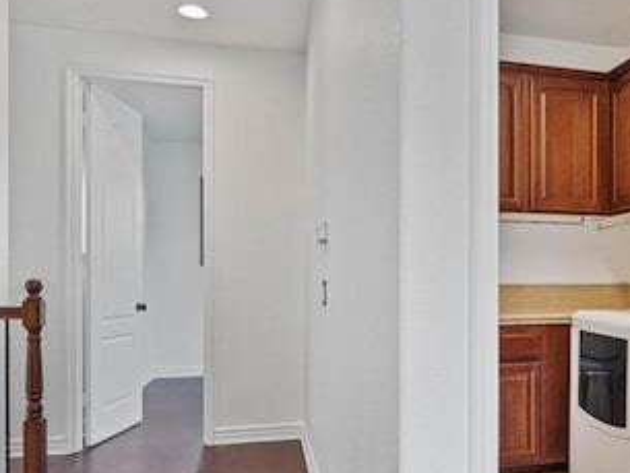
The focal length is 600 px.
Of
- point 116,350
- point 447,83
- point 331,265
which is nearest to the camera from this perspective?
point 447,83

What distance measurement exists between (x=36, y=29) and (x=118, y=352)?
2.07 meters

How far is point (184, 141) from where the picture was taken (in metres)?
7.05

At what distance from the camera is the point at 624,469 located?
2.31m

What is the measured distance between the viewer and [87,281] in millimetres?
4123

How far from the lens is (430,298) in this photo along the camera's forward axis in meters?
1.06

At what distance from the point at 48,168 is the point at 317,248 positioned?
1897mm

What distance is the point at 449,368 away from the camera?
41.5 inches

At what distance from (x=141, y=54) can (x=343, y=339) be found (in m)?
2.87

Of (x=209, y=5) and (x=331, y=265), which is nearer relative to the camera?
(x=331, y=265)

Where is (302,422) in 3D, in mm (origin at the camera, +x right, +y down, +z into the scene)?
(-60, 1224, 3946)

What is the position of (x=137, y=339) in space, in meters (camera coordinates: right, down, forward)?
(-1.27, 0.79, 4.84)

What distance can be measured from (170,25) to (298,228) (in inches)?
55.7

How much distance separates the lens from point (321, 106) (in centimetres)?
289

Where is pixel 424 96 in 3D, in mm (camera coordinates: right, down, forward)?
(204, -254, 1088)

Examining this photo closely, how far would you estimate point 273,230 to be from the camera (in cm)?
415

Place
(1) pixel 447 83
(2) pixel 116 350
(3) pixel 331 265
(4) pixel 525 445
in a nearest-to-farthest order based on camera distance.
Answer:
(1) pixel 447 83 → (3) pixel 331 265 → (4) pixel 525 445 → (2) pixel 116 350

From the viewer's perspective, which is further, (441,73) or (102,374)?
(102,374)

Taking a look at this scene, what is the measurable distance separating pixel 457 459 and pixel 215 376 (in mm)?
3148

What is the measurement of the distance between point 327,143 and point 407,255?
4.94ft

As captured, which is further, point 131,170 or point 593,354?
point 131,170

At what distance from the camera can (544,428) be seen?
9.87 feet

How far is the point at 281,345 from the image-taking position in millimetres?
4093
